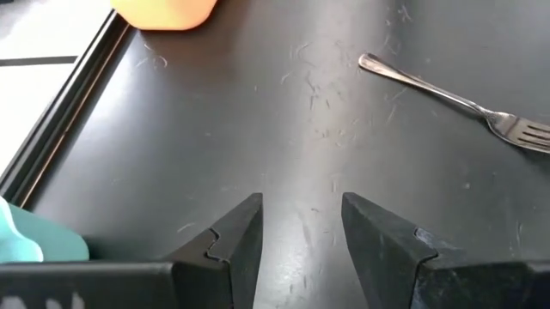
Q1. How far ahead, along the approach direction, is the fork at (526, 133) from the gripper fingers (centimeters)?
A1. 9.8 cm.

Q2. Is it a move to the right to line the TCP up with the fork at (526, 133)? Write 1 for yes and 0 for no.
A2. 1

